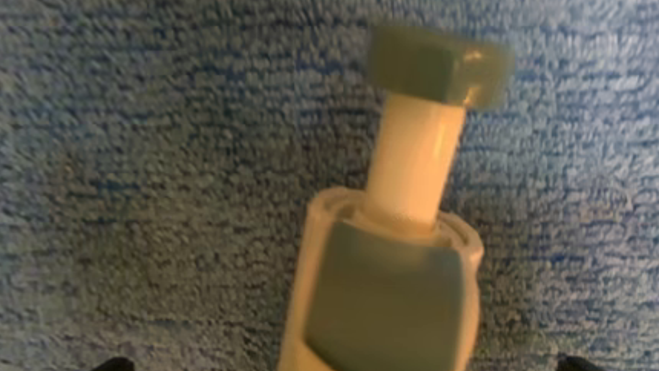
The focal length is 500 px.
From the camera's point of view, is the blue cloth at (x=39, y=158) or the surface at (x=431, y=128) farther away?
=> The blue cloth at (x=39, y=158)
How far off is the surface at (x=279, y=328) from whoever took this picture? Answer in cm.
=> Approx. 11 cm
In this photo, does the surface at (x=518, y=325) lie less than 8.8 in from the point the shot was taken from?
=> Yes
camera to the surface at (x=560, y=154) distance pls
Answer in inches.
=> Approx. 4 in
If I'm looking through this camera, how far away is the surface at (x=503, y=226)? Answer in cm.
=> Approx. 10 cm
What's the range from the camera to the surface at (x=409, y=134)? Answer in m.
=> Approx. 0.08 m
